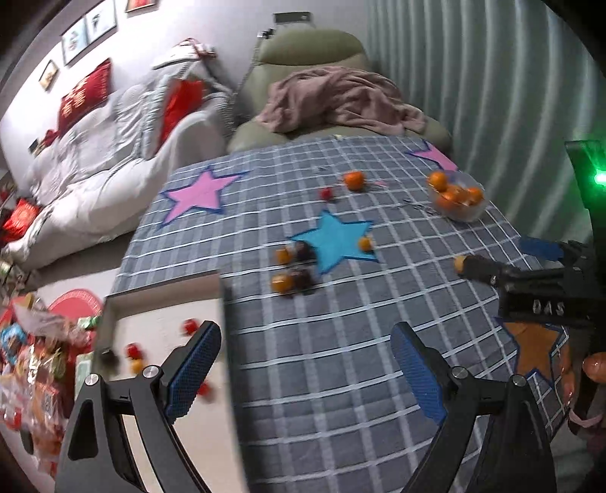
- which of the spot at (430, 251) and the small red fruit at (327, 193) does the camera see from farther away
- It would be the small red fruit at (327, 193).
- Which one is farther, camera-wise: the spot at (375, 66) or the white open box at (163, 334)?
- My answer is the spot at (375, 66).
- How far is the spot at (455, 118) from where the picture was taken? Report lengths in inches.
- Depth: 29.2 in.
